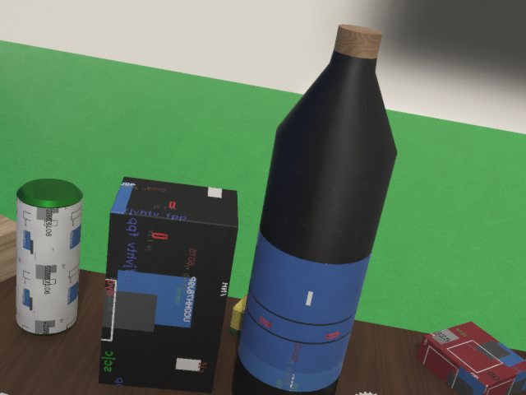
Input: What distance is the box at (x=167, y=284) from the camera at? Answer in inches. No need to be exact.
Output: 19
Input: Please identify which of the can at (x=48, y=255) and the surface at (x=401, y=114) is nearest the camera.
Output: can at (x=48, y=255)
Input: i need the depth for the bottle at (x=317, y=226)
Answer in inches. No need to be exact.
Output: 17
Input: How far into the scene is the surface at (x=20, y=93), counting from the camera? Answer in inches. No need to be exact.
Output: 149
